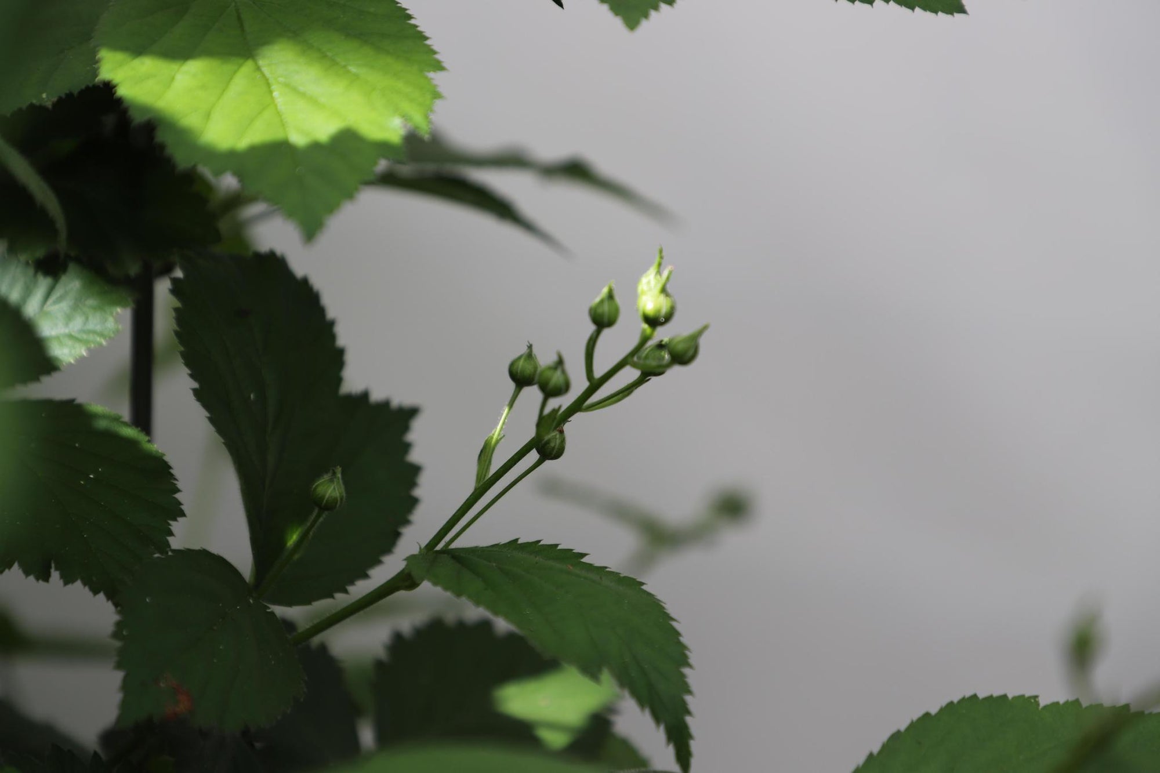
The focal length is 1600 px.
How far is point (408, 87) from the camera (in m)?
0.442
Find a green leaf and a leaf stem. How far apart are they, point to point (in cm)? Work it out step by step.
Green leaf: at (291, 420), depth: about 56.0 cm
Leaf stem: at (493, 501), depth: about 50.5 cm
Gap across the image: about 7.8 cm
Depth gap = 56.0 - 50.5 = 5.5 cm
Straight-line distance = sqrt(gap across the image^2 + depth gap^2) = sqrt(7.8^2 + 5.5^2) = 9.5 cm
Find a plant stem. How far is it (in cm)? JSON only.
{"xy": [467, 503], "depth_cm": 47.6}
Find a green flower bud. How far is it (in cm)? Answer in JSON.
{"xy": [655, 295], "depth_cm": 47.3}
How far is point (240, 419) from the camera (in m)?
0.539
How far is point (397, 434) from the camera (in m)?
0.588
